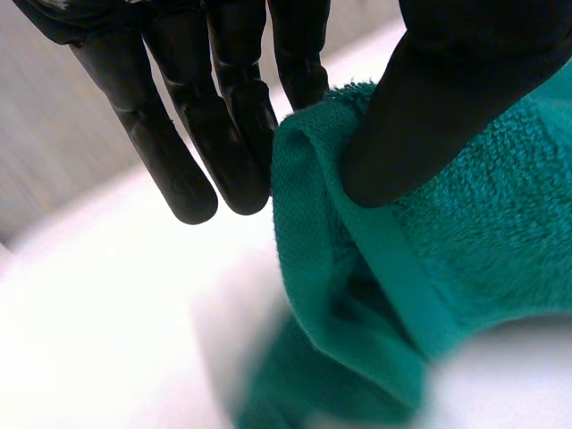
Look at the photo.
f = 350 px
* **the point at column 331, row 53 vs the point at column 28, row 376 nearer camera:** The point at column 28, row 376.
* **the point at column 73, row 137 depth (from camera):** 570 mm.
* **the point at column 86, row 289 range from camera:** 367 mm.
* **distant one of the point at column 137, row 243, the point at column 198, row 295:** The point at column 137, row 243.
